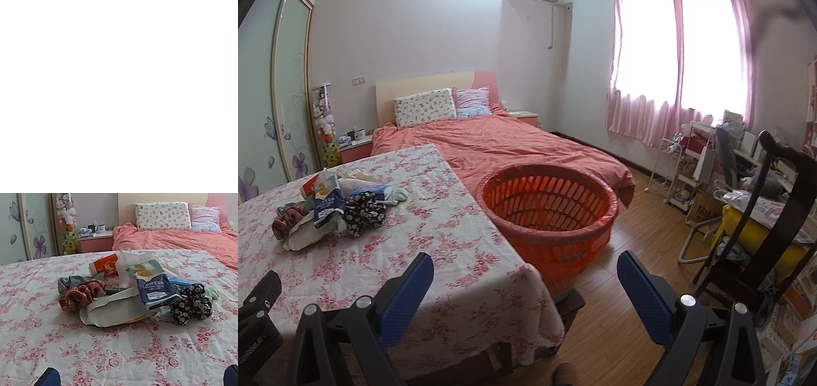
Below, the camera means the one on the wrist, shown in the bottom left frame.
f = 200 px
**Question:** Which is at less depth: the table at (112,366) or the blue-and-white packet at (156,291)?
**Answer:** It's the table.

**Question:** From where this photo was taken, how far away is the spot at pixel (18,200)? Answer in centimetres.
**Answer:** It's about 156.8cm away.

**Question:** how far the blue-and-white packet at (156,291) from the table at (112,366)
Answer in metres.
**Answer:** About 0.130m.

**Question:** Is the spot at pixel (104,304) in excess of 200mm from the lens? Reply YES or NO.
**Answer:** YES.

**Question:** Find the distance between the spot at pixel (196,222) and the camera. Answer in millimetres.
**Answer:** Roughly 2247mm from the viewpoint.

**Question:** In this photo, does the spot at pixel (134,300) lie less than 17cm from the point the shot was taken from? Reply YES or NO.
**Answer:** NO.

